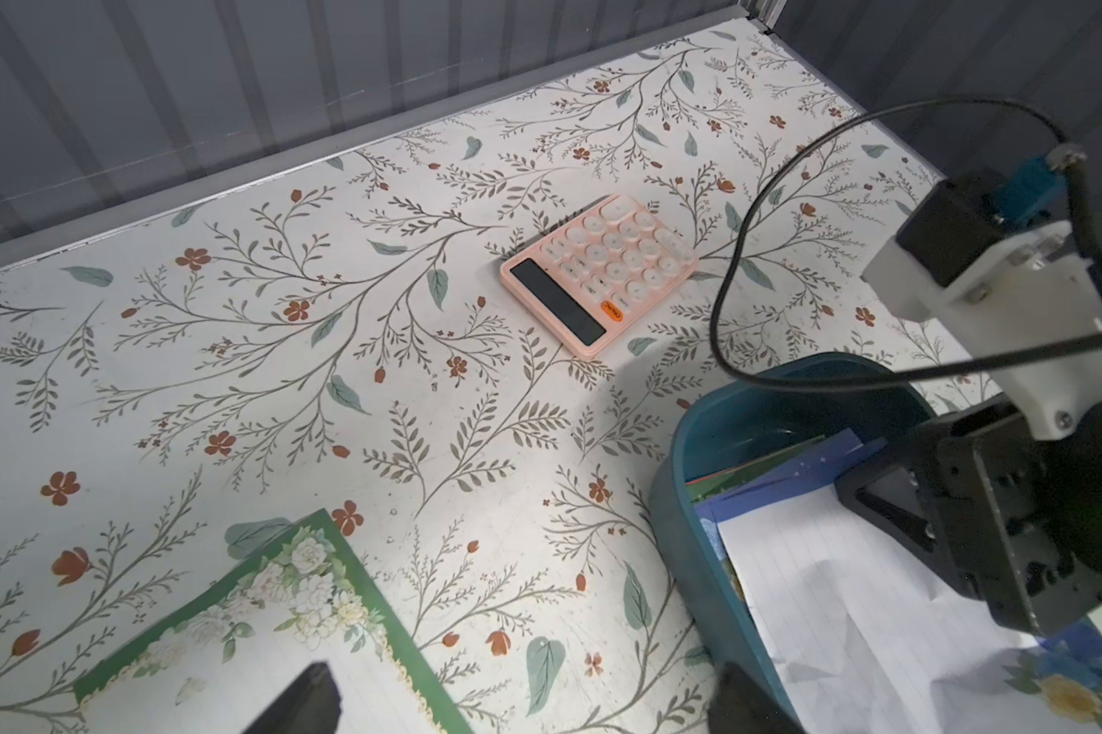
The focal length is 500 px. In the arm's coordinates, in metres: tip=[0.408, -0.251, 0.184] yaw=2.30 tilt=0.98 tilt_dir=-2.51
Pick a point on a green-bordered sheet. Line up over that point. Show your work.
Green-bordered sheet: at (287, 615)
Going straight down, the gripper lands at: (469, 695)
Offset right in the image: about -0.090 m
Offset up in the image: about 0.032 m
Image right, in the arm's axes = (cos(yaw), sin(yaw)) = (cos(2.30), sin(2.30)) = (-0.666, 0.746)
Image up, in the arm's axes = (-sin(yaw), cos(yaw)) = (-0.746, -0.666)
Move = offset right * image right + offset up * image up = -0.090 * (-0.666, 0.746) + 0.032 * (-0.746, -0.666) = (0.036, -0.088) m
New position = tip + move = (0.408, -0.251) + (0.036, -0.088) = (0.444, -0.339) m
Distance to move = sqrt(0.036^2 + (-0.088)^2) = 0.095 m
Already lined up (within 0.02 m)? 0.095 >= 0.02, so no
